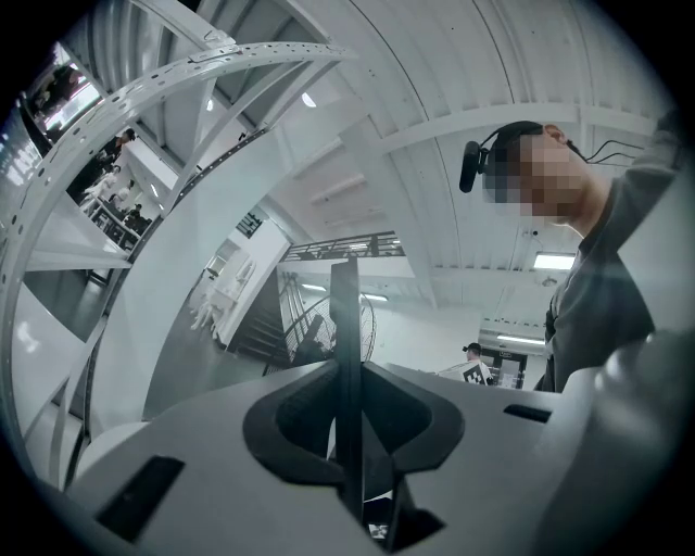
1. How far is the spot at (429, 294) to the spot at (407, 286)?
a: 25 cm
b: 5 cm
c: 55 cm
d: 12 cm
c
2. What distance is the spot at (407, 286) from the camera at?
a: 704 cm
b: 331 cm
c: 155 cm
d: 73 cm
b
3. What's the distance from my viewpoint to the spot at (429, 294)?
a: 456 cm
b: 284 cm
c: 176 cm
b
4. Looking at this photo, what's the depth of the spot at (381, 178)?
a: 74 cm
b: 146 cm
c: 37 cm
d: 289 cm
b
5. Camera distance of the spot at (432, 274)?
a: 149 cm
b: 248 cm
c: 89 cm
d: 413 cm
b
